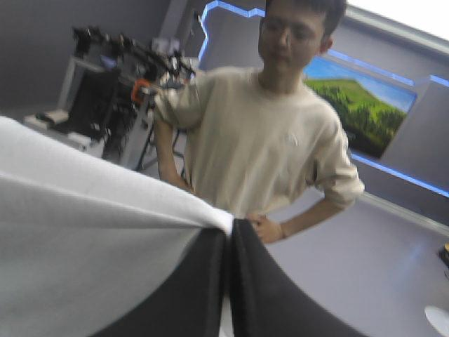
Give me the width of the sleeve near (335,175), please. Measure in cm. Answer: 10.9 centimeters
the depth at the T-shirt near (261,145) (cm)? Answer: 95.9 centimeters
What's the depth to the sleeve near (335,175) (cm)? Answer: 99.4 centimeters
